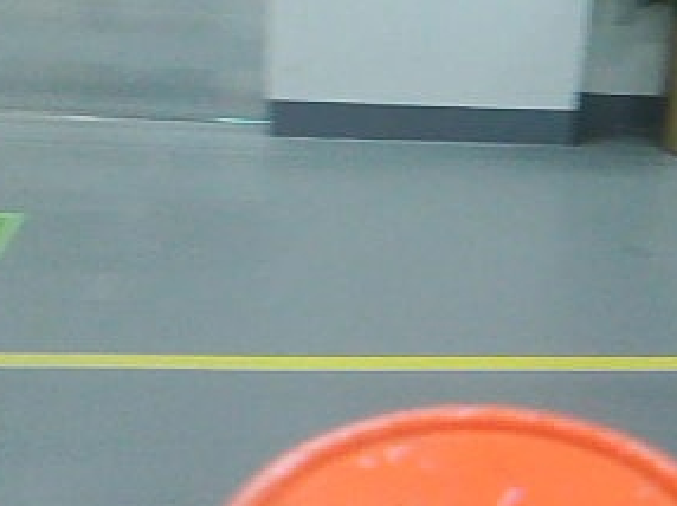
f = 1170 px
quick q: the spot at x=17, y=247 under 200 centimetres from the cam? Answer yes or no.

No

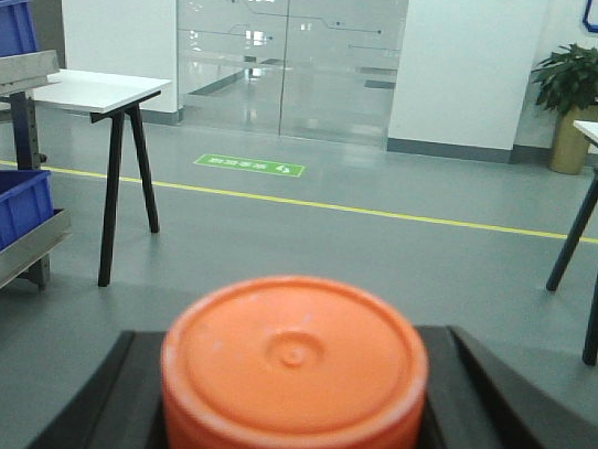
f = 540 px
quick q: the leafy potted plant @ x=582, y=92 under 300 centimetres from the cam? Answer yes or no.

No

